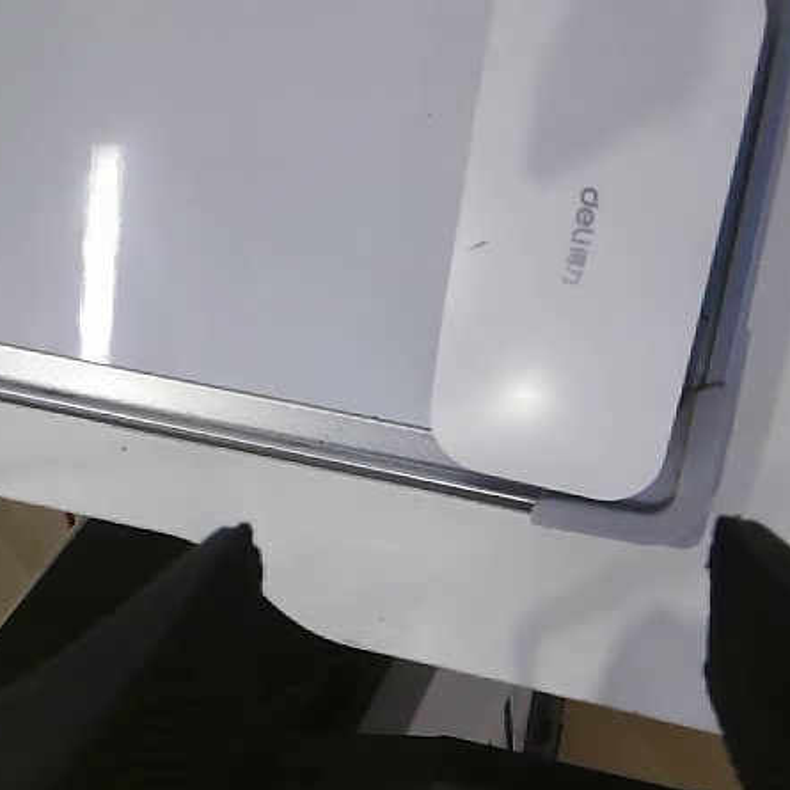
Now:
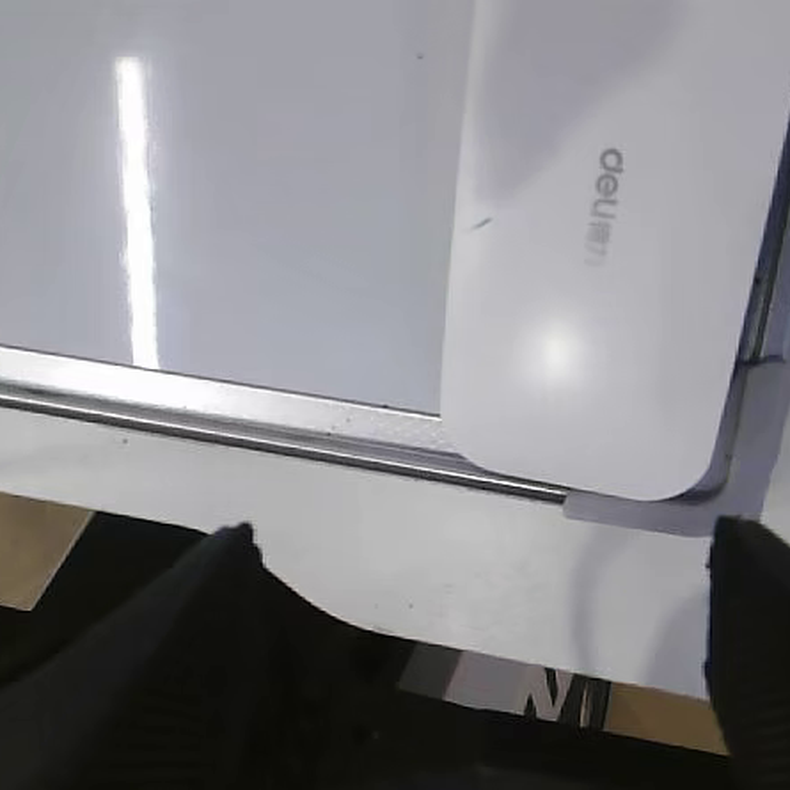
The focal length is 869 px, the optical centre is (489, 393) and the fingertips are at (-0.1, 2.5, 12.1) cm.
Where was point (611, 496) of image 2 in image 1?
[578, 497]
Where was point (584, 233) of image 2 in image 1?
[565, 258]
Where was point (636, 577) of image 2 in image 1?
[600, 589]
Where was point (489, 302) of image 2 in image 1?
[480, 311]
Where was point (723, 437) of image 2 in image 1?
[674, 449]
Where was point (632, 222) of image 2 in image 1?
[607, 250]
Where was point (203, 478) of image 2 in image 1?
[202, 485]
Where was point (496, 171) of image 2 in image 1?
[495, 199]
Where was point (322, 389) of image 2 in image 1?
[316, 400]
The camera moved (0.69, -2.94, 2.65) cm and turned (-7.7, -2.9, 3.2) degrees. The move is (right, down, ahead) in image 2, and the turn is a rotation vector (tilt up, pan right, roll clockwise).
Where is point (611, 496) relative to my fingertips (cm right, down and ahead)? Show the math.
In image 1: (578, 497)
Lens distortion: small
With the camera's turn undone = (578, 497) rotated by (7.7, 2.9, -3.2) degrees = (624, 374)
Shift in y = 374 - 496 = -122 px
Pixels from centre = 374 - 393 = -19 px
Depth = (focal length * move down - pixels from centre * move ahead) / shift = (869 * (-2.94) - (-19) * 2.65) / (-122) = (-2554.86 - (-50.35)) / (-122) = -2504.51 / (-122) = 20.5 cm
Right of the camera = (x - centre x) * depth / focal length = (611 - 489) * 20.5 / 869 = 2.9 cm
Down from the camera = (y - centre y) * depth / focal length = (496 - 393) * 20.5 / 869 = 2.4 cm
From the fingertips = (right, down, depth) - fingertips = (2.9, 2.4, 20.5) - (-0.1, 2.5, 12.1) = (3.0, -0.1, 8.4) cm
Would the fingertips close on that exact spot? no
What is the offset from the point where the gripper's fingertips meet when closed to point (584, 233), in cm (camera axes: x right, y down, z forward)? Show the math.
In image 1: (565, 258)
Lens distortion: small
With the camera's turn undone = (565, 258) rotated by (7.7, 2.9, -3.2) degrees = (601, 128)
Shift in y = 128 - 233 = -105 px
Pixels from centre = 128 - 393 = -265 px
Depth = (focal length * move down - pixels from centre * move ahead) / shift = (869 * (-2.94) - (-265) * 2.65) / (-105) = (-2554.86 - (-702.25)) / (-105) = -1852.61 / (-105) = 17.6 cm
Right of the camera = (x - centre x) * depth / focal length = (584 - 489) * 17.6 / 869 = 1.9 cm
Down from the camera = (y - centre y) * depth / focal length = (233 - 393) * 17.6 / 869 = -3.2 cm
From the fingertips = (right, down, depth) - fingertips = (1.9, -3.2, 17.6) - (-0.1, 2.5, 12.1) = (2.0, -5.7, 5.5) cm
Would the fingertips close on that exact spot? no
